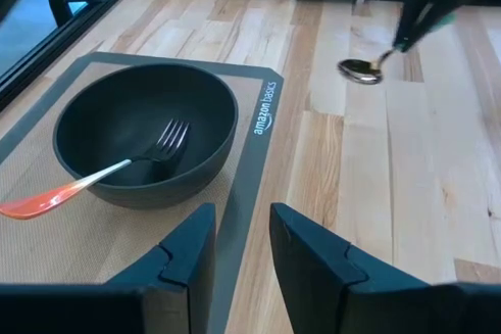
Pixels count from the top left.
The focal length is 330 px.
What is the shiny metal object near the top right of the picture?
A spoon
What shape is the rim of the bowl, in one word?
Round
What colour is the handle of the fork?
Orange
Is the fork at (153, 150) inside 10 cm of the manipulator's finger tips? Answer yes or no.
no
